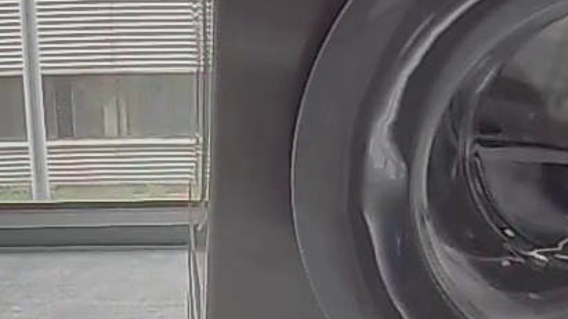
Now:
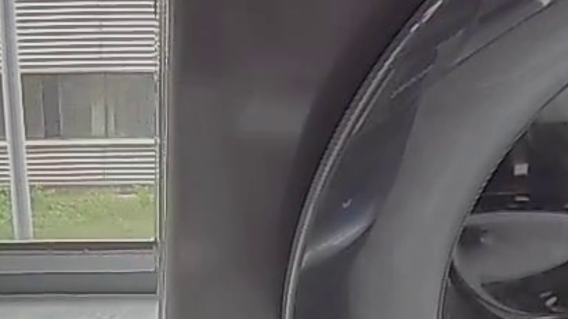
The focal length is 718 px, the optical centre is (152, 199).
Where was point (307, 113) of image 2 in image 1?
[306, 36]
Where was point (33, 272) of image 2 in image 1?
[73, 226]
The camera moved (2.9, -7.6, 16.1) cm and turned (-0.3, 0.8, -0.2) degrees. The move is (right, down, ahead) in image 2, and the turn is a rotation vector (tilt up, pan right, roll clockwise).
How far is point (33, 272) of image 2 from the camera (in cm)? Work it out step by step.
Same point in image 1: (73, 226)
Lens distortion: small
With the camera's turn undone = (73, 226) rotated by (0.3, -0.8, 0.2) degrees = (63, 222)
Disparity in y = 222 - 272 = -50 px
Pixels from centre = 222 - 199 = 23 px
Depth = (focal length × move down - pixels from centre × move ahead) / disparity = (718 × (-7.6) - 23 × 16.1) / (-50) = (-5456.8 - 370.3) / (-50) = -5827.1 / (-50) = 116.5 cm
